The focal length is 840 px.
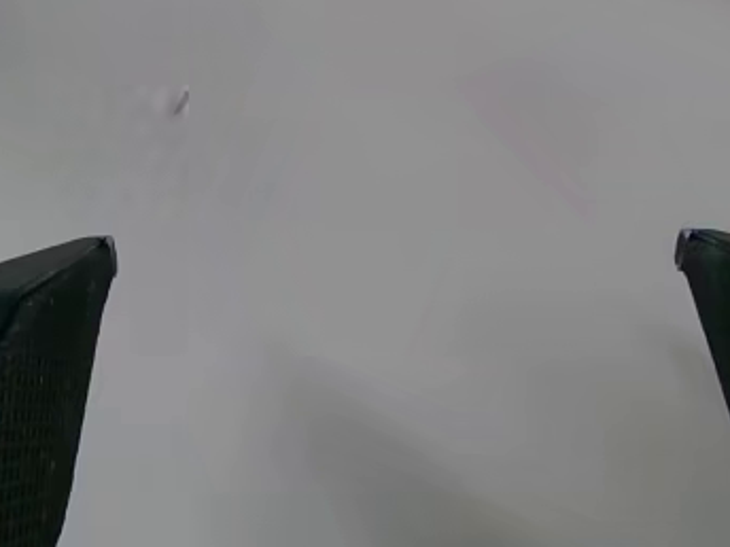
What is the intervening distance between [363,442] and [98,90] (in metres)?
0.119

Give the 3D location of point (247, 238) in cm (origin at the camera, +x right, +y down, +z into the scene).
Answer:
(-2.7, -0.8, 19.1)

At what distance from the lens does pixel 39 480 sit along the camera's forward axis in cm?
7.6

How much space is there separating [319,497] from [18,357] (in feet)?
0.295

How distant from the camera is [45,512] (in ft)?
0.255

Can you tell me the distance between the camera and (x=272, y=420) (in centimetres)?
16.1

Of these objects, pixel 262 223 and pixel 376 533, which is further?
pixel 262 223

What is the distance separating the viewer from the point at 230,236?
19.2 cm

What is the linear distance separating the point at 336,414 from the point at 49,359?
0.088 m

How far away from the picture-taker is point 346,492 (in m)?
0.153

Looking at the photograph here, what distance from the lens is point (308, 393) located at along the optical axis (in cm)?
16.4

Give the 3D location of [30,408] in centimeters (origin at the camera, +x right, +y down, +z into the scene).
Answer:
(-3.0, 1.2, 7.4)

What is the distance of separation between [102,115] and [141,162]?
0.019 meters

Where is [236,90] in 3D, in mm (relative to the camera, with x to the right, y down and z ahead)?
(-33, -47, 211)

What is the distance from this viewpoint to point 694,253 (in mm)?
104

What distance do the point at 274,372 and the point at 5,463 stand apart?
101mm

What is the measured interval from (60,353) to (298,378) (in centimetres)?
8.7

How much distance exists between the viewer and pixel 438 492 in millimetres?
151

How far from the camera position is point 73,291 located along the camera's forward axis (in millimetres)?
87
